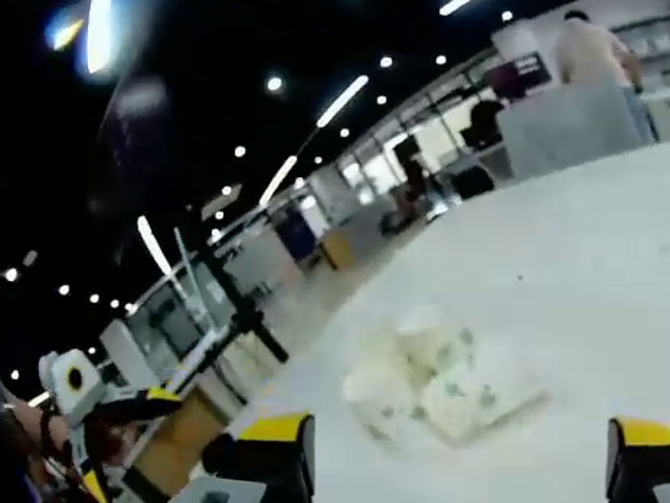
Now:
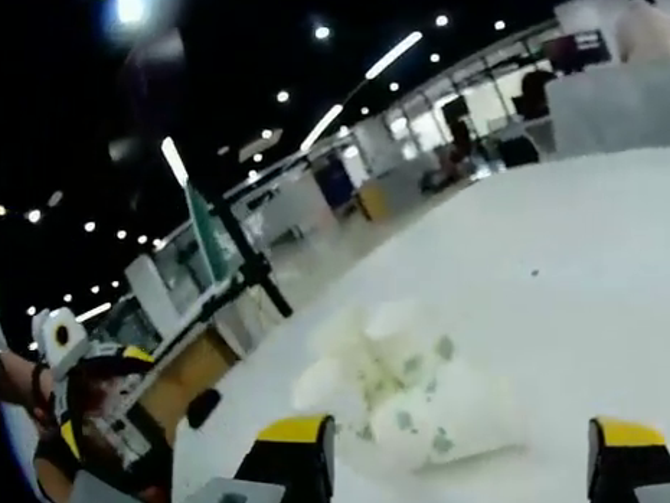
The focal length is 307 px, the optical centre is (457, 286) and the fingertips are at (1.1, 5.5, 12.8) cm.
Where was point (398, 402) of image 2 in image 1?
[443, 377]
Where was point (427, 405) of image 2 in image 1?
[470, 373]
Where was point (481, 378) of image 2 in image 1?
[508, 343]
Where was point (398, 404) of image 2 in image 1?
[443, 378]
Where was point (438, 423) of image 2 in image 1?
[483, 383]
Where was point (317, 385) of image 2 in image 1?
[369, 380]
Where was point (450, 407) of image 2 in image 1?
[489, 367]
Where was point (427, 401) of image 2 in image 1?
[469, 369]
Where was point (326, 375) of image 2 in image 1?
[375, 371]
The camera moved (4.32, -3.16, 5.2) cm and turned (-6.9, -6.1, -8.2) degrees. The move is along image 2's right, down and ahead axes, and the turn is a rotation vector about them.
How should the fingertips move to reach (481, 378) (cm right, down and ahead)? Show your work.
In image 1: (508, 343)
Lens distortion: small
Corrected for the turn = (508, 343) rotated by (6.9, 6.1, 8.2) degrees = (535, 315)
Shift in y = 315 - 378 = -63 px
Pixels from centre = 315 - 286 = 29 px
Depth = (focal length * move down - pixels from centre * move ahead) / shift = (307 * (-3.16) - 29 * 5.2) / (-63) = (-970.12 - 150.8) / (-63) = -1120.92 / (-63) = 17.8 cm
Right of the camera ~ 1.4 cm
Down from the camera ~ 5.5 cm
Offset = (right, down, depth) - fingertips = (1.4, 5.5, 17.8) - (1.1, 5.5, 12.8) = (0.3, 0.0, 5.0) cm
Would closing now pinch that exact spot? no
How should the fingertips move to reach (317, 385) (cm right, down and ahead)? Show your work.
In image 1: (369, 380)
Lens distortion: too large to triangulate
Depth ~ 18.6 cm
Right of the camera ~ -9.6 cm
Down from the camera ~ 6.8 cm
Offset = (right, down, depth) - fingertips = (-9.6, 6.8, 18.6) - (1.1, 5.5, 12.8) = (-10.7, 1.3, 5.8) cm
Would closing now pinch that exact spot? no
